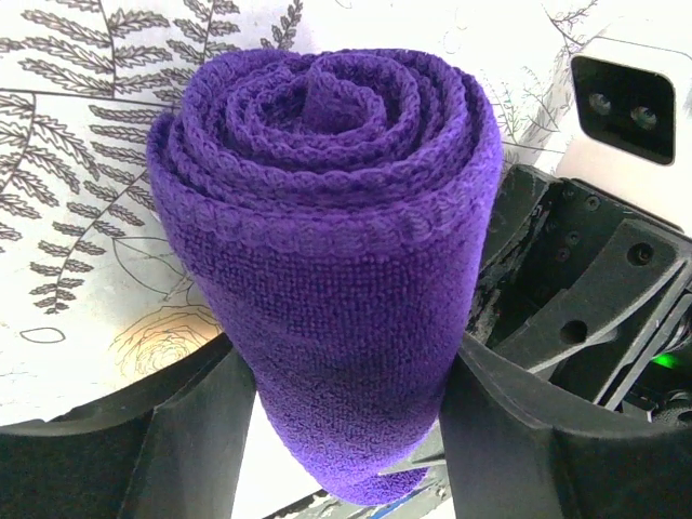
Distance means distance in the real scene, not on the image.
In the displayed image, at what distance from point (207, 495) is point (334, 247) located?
6.2 centimetres

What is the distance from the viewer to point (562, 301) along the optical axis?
15.9 cm

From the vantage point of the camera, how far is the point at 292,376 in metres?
0.095

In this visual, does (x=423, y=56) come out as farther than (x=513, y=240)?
No

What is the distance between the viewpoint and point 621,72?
0.151 metres

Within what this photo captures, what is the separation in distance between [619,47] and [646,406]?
0.604 ft

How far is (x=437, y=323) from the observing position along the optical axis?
88 mm

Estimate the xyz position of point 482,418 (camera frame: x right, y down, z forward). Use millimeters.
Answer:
(26, 31, 88)

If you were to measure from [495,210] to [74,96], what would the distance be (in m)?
0.152

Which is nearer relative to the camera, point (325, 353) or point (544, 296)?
point (325, 353)

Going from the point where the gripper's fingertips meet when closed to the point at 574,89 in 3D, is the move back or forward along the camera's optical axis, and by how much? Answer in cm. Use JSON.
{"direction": "forward", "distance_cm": 2.3}

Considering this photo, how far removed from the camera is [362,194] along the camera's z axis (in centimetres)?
6.8

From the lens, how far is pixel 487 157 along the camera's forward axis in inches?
2.87

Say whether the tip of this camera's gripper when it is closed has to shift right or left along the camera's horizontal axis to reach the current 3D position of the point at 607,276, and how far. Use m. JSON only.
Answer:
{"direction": "right", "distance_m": 0.088}

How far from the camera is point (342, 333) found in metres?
0.081

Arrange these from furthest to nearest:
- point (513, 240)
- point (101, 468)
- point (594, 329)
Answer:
1. point (513, 240)
2. point (594, 329)
3. point (101, 468)

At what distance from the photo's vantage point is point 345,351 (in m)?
0.085

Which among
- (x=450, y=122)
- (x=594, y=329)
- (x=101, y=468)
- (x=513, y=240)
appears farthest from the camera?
(x=513, y=240)

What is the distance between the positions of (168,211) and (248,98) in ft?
0.078

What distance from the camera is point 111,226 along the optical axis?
104mm

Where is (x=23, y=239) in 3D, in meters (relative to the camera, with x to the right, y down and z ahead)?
(-0.065, -0.004, 0.094)

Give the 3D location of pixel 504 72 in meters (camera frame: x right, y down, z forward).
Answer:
(0.057, -0.067, 0.166)

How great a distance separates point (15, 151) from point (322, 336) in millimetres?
66

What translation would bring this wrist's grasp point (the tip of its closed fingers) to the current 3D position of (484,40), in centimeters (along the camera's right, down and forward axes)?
(4.6, -9.2, 0.1)

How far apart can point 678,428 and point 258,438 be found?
0.170 metres

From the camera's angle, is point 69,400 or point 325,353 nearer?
point 325,353

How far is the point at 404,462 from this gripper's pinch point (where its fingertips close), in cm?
5.4
